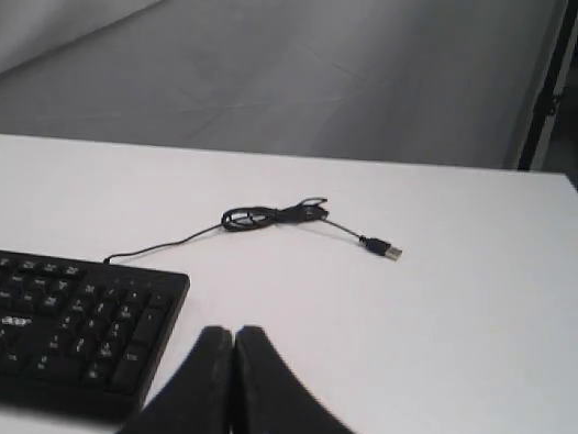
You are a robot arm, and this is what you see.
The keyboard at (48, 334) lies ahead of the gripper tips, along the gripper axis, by 0.251 meters.
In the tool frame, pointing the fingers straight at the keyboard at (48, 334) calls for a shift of 0.128 meters left and 0.130 meters down.
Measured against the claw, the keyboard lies left.
